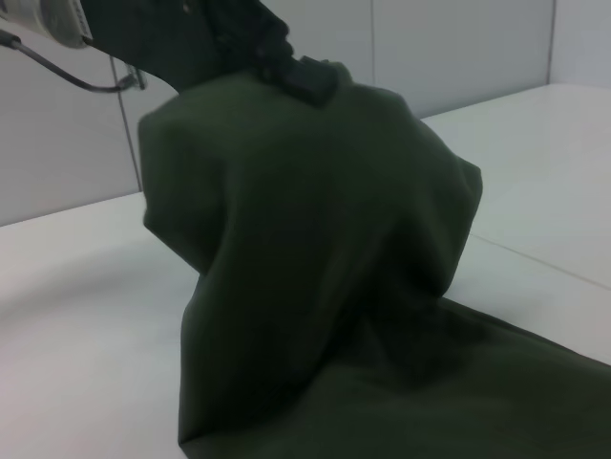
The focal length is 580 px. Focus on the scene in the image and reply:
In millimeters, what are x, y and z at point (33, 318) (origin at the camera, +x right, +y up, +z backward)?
(-231, -73, -488)

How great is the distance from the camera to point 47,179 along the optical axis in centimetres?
71.9

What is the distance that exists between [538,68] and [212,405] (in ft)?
3.278

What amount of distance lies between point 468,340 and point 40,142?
56.3 cm

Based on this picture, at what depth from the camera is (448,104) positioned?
102.6 centimetres

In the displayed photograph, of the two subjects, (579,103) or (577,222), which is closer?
(577,222)

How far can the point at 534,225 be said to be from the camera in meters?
0.557

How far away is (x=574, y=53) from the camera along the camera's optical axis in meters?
1.060

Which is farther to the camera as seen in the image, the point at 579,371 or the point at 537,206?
the point at 537,206

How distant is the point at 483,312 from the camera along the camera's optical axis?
0.428m

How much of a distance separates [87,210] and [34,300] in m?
0.224

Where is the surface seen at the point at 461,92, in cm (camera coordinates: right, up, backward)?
(26.7, 24.7, -103.1)

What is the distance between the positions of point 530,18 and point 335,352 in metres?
0.897

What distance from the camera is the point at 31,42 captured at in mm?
663

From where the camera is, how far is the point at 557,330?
0.399 metres

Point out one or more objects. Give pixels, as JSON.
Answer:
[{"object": "shirt", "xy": [314, 268]}]

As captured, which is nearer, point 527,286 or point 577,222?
point 527,286

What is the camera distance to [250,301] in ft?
1.076
